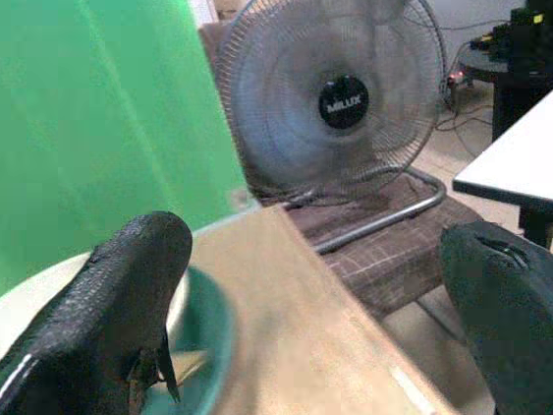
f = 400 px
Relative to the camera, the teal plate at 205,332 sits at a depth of 26.2 cm.
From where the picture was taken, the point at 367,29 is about 65.6 cm away.
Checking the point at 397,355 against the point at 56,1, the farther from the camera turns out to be the point at 56,1.
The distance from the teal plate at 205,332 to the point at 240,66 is 50.3 cm.
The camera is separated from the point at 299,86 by 65.7 cm.
